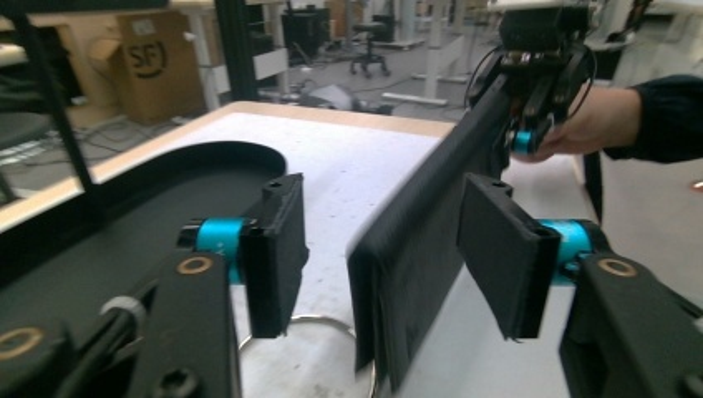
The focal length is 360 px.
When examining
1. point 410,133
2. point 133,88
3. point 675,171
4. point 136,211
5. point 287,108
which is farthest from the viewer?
point 133,88

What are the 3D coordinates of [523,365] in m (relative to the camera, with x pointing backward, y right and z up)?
(-0.204, 0.098, -0.095)

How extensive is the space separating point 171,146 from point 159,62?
7.126 ft

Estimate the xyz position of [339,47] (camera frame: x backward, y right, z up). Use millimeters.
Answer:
(-3929, -139, 1658)

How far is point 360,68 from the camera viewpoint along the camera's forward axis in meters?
3.560

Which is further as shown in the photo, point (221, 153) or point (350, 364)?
point (221, 153)

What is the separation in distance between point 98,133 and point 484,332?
2650 millimetres

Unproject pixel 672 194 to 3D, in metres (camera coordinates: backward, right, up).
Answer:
(-1.560, 1.401, 0.017)

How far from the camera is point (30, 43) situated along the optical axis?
0.818ft

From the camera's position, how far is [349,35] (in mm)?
3801

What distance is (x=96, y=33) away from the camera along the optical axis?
2.230 meters

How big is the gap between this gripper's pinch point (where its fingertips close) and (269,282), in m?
0.045

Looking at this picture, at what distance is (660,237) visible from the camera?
1.308m

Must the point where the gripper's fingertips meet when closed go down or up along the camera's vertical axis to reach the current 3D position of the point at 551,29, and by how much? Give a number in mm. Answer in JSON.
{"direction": "up", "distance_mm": 132}

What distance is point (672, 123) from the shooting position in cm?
33.7

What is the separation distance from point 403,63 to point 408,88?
0.963m

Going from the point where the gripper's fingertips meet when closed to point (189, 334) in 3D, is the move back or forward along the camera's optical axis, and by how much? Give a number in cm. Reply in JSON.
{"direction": "back", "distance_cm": 6.0}

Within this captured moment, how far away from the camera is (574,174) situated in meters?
0.399

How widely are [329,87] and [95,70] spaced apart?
5.018ft

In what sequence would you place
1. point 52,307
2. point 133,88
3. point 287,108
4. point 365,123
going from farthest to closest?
point 133,88 > point 287,108 > point 365,123 > point 52,307

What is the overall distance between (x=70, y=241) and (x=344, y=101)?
1764mm

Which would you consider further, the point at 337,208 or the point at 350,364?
the point at 337,208

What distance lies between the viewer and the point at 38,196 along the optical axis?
0.406 m

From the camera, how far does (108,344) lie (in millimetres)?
59

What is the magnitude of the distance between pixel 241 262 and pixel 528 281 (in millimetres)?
61

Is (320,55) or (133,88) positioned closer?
(133,88)

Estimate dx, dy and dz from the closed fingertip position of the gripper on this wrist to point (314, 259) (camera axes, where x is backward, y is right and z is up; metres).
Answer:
(-0.171, -0.039, -0.040)
